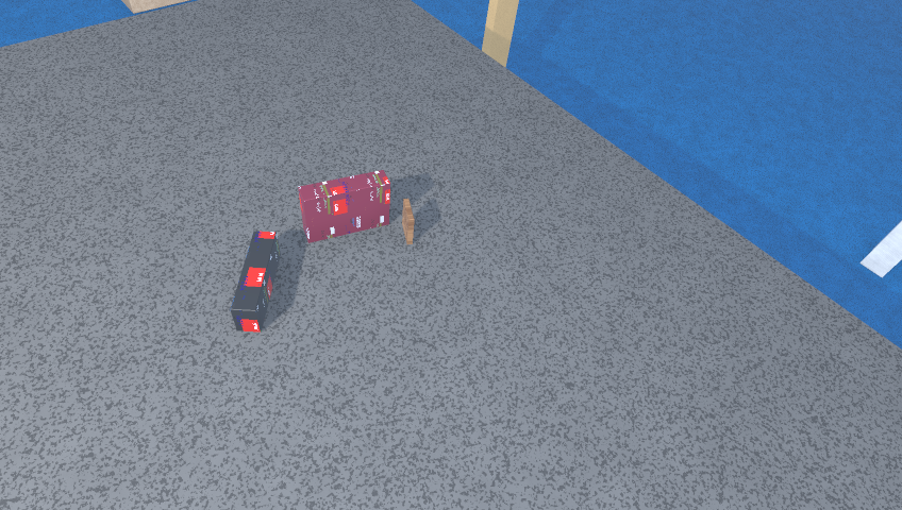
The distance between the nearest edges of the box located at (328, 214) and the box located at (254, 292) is 4.0 centimetres.
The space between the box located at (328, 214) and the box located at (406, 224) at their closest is 1.9 centimetres.
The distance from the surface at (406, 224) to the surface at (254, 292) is 22.0 centimetres.
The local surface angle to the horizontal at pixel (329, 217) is 90 deg.
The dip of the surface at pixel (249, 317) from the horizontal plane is 90 deg.
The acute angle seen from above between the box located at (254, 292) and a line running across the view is 90 deg.
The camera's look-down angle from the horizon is 49 deg.
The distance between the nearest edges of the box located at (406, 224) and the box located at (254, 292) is 17.0 centimetres.
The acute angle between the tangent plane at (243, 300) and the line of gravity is 90 deg.
